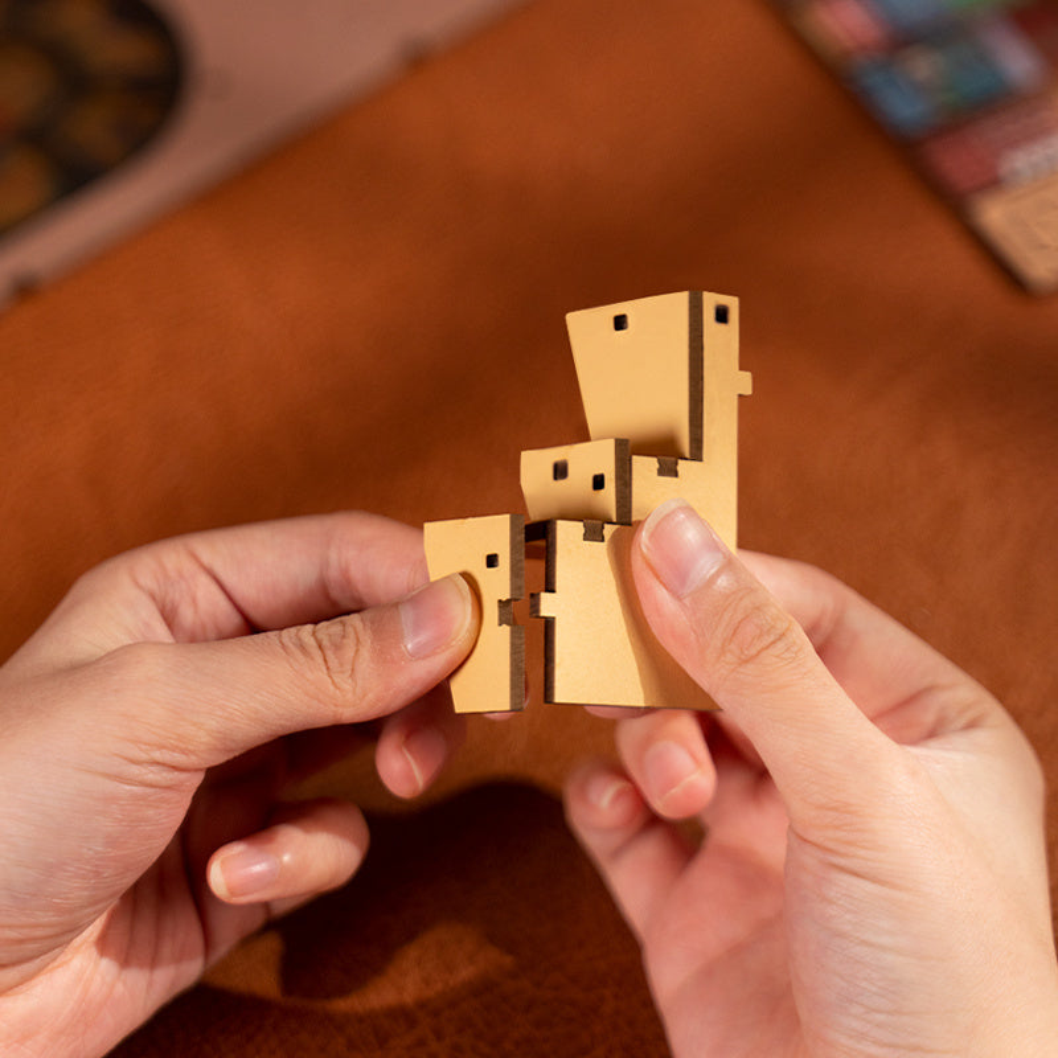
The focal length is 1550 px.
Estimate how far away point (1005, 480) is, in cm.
40.3
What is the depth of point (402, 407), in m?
0.419
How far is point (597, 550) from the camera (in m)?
0.281
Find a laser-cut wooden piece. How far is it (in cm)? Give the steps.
Pixel: (586, 511)
Edge pixels: (546, 697), (693, 292)
Span in the image = sqrt((693 - 546)^2 + (697 - 292)^2) = 431 px
Physical span: about 8.0 cm
Depth = focal length * physical span / span in the image = 1550 * 8.0 / 431 = 28.8 cm
